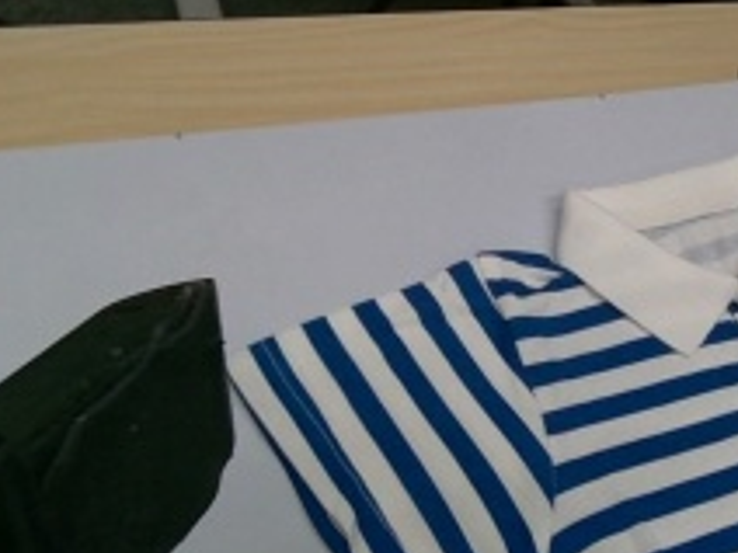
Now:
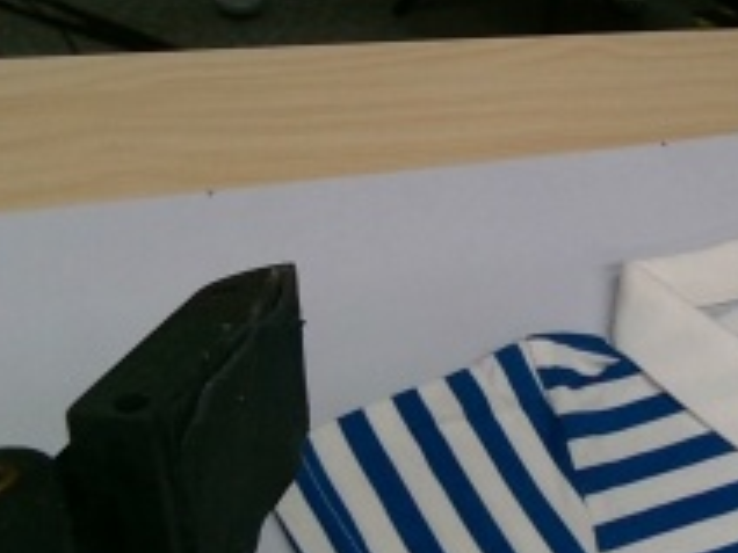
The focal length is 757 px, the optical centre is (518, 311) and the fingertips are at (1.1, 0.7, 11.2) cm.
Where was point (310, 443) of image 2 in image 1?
[274, 345]
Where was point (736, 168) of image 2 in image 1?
[669, 115]
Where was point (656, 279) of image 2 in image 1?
[597, 207]
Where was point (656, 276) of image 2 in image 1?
[597, 204]
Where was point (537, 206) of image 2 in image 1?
[485, 146]
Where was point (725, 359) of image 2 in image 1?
[663, 275]
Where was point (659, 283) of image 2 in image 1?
[600, 209]
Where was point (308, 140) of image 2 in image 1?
[270, 97]
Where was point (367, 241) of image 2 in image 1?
[325, 175]
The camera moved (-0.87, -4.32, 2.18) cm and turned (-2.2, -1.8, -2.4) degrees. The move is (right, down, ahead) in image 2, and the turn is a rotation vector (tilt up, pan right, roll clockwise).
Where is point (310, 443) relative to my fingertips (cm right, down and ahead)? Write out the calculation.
Same point in image 1: (274, 345)
Lens distortion: small
Corrected for the turn = (274, 345) rotated by (2.2, 1.8, 2.4) degrees = (300, 306)
Disparity in y = 306 - 443 = -137 px
Pixels from centre = 306 - 311 = -5 px
Depth = (focal length × move down - pixels from centre × move ahead) / disparity = (757 × (-4.32) - (-5) × 2.18) / (-137) = (-3270.24 - (-10.9)) / (-137) = -3259.34 / (-137) = 23.8 cm
Right of the camera = (x - centre x) × depth / focal length = (310 - 518) × 23.8 / 757 = -6.5 cm
Down from the camera = (y - centre y) × depth / focal length = (443 - 311) × 23.8 / 757 = 4.2 cm
Offset = (right, down, depth) - fingertips = (-6.5, 4.2, 23.8) - (1.1, 0.7, 11.2) = (-7.6, 3.5, 12.6) cm
Between the fingers? no
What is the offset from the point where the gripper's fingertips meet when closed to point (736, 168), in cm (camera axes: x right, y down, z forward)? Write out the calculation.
Same point in image 1: (669, 115)
Lens distortion: small
Corrected for the turn = (669, 115) rotated by (2.2, 1.8, 2.4) degrees = (705, 89)
Disparity in y = 89 - 168 = -79 px
Pixels from centre = 89 - 311 = -222 px
Depth = (focal length × move down - pixels from centre × move ahead) / disparity = (757 × (-4.32) - (-222) × 2.18) / (-79) = (-3270.24 - (-483.96)) / (-79) = -2786.28 / (-79) = 35.3 cm
Right of the camera = (x - centre x) × depth / focal length = (736 - 518) × 35.3 / 757 = 10.2 cm
Down from the camera = (y - centre y) × depth / focal length = (168 - 311) × 35.3 / 757 = -6.7 cm
Offset = (right, down, depth) - fingertips = (10.2, -6.7, 35.3) - (1.1, 0.7, 11.2) = (9.1, -7.4, 24.1) cm
Between the fingers? no
